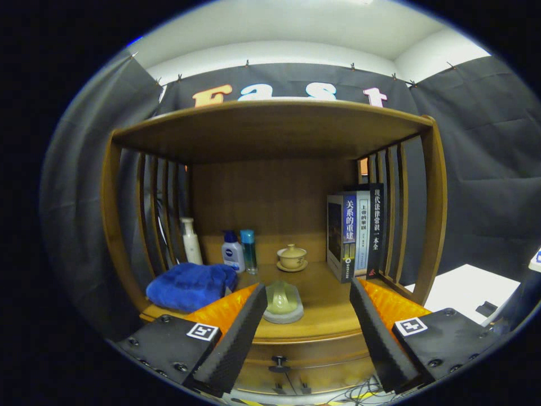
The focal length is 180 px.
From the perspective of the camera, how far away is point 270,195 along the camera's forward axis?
0.57 meters

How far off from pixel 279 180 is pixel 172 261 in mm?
420

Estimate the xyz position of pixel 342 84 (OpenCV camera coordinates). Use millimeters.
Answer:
(429, -929, 928)

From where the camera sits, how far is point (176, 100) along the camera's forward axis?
970mm

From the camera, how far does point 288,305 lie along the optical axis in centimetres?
27.5

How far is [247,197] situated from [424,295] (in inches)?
21.41

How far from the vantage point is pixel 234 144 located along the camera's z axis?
1.294ft

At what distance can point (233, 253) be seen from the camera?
1.633 feet

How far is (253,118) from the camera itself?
266 mm

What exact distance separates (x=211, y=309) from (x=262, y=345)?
8.30 inches

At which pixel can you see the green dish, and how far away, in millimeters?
(282, 301), 278 millimeters

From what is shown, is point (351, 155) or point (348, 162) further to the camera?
point (348, 162)

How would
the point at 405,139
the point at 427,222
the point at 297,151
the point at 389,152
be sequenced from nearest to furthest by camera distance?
the point at 427,222
the point at 405,139
the point at 389,152
the point at 297,151

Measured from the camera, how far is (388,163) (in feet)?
1.11

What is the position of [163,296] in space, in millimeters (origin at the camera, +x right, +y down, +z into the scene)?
(-220, 196, 266)

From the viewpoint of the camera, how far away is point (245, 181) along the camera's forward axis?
0.58 m

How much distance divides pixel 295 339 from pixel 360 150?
50.2 cm

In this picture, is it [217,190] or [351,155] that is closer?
[351,155]
